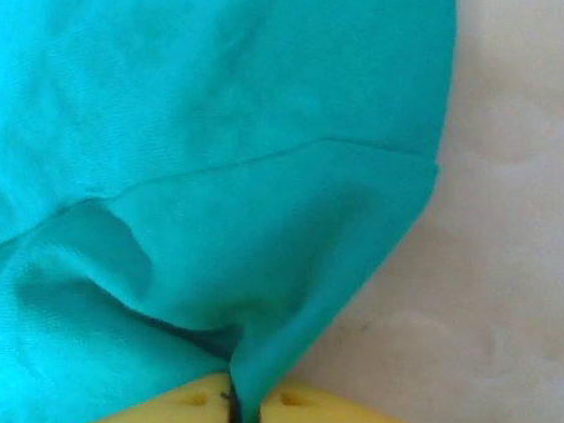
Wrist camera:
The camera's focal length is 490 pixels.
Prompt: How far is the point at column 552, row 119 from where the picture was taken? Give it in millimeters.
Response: 85 millimeters

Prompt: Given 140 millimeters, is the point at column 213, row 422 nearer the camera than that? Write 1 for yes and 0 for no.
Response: 1

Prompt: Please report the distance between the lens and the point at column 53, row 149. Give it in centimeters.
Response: 9.8 centimeters

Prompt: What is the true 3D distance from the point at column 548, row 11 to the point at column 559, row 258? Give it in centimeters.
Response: 4.1 centimeters

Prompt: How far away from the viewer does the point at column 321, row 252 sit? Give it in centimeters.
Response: 9.1 centimeters

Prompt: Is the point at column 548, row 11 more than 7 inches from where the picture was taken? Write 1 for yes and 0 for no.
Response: 0

